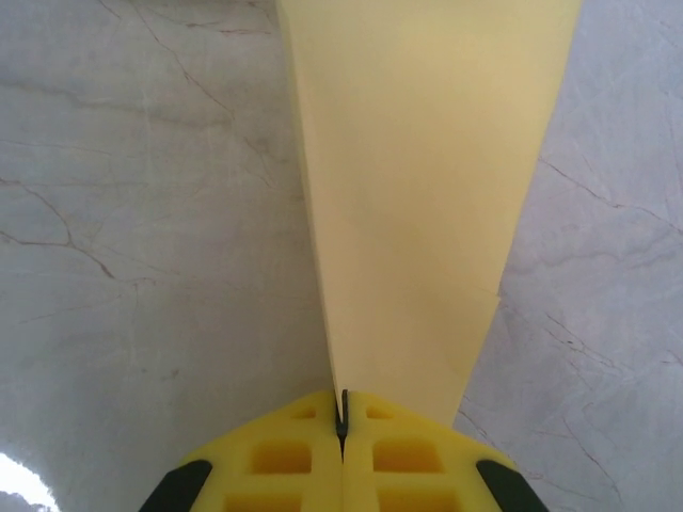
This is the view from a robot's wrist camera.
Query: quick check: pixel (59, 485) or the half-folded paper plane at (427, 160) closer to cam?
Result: Pixel (59, 485).
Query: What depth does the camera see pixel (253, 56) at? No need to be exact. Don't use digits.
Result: Eleven centimetres.
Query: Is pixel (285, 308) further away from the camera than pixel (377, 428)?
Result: Yep.
